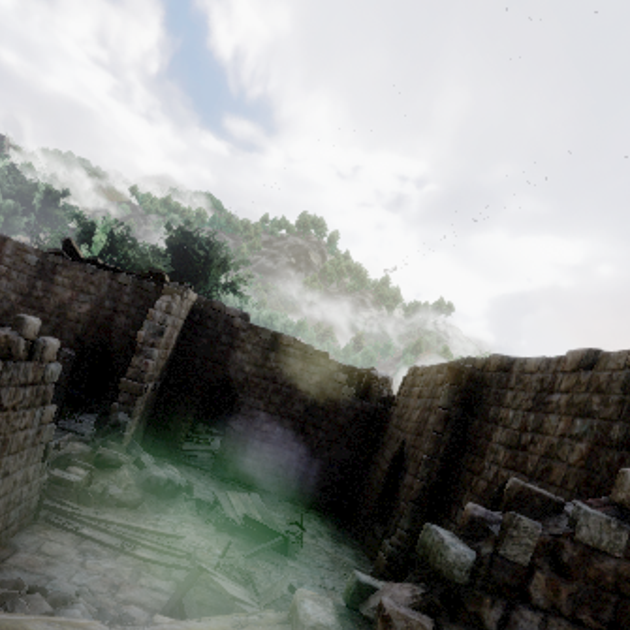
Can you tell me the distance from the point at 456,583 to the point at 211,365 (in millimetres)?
20172

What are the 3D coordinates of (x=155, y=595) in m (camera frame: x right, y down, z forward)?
(-3.03, 5.33, 10.66)

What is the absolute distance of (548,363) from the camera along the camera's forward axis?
12349 mm

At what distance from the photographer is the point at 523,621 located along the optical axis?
584 centimetres

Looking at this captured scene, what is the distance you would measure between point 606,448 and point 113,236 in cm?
3651

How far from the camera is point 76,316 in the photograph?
24.9 meters

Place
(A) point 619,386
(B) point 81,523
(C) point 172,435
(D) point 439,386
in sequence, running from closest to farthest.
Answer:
(A) point 619,386, (B) point 81,523, (D) point 439,386, (C) point 172,435

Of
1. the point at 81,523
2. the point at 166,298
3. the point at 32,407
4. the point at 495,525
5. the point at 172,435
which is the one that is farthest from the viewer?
the point at 172,435

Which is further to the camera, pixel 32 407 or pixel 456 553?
pixel 32 407

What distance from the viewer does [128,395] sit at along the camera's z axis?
19633 millimetres

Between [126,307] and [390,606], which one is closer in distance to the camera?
[390,606]

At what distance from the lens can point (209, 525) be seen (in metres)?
16.8

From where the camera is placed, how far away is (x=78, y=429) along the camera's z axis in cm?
2476

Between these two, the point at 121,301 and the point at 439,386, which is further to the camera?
the point at 121,301

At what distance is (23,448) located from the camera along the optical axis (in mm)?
10404

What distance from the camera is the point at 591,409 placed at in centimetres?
1011

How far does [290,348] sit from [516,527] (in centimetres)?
1995

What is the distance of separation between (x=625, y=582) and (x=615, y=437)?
365 centimetres

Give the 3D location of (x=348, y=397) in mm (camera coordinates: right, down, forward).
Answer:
(1450, 3664, 25568)

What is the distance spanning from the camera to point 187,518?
16.8m

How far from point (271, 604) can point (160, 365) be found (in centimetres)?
1212

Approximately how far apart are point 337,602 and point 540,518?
8.92 meters

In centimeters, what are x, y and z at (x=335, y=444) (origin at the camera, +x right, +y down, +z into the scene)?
(89, 567, 2531)
